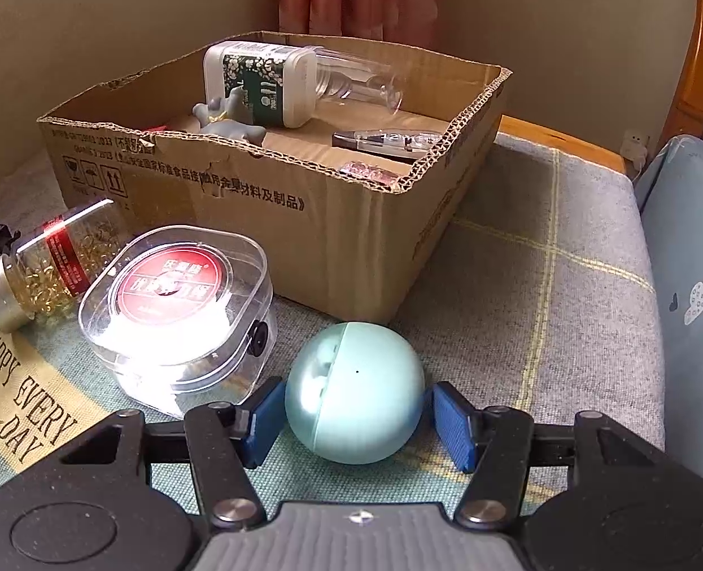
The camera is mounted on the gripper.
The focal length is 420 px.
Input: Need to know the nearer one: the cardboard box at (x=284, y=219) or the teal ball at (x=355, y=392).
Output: The teal ball
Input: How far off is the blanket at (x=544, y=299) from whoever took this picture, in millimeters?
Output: Roughly 209 mm
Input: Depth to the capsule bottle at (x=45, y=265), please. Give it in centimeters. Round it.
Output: Roughly 17 cm
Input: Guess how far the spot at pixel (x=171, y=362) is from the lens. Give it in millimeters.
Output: Roughly 132 mm
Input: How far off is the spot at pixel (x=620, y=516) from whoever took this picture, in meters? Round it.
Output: Roughly 0.05 m
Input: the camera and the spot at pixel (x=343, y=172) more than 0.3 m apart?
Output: No
